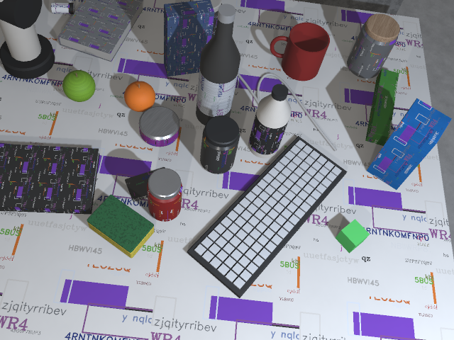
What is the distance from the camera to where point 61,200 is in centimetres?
96.9

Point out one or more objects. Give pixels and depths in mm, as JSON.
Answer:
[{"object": "box", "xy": [382, 108], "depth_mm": 1141}]

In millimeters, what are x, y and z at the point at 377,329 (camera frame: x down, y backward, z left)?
(292, -931, -275)

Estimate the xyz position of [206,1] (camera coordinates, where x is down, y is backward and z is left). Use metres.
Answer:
(-0.346, -1.042, 0.043)

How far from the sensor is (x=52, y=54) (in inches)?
44.59

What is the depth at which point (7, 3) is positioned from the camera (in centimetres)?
95.1

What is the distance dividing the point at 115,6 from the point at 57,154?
423 mm

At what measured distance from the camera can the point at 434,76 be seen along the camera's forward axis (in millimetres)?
2441

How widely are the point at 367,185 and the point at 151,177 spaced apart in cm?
46.5

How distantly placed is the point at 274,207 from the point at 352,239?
0.525 ft

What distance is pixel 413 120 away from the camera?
3.084ft

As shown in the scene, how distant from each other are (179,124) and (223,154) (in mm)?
146

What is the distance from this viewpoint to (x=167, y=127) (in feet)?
3.47

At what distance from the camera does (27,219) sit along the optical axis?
96.4cm

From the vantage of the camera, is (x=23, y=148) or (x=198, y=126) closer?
(x=23, y=148)

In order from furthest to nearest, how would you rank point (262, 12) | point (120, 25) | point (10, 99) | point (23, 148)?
point (262, 12)
point (120, 25)
point (10, 99)
point (23, 148)

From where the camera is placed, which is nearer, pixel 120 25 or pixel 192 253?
pixel 192 253

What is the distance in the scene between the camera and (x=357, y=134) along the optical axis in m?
1.14
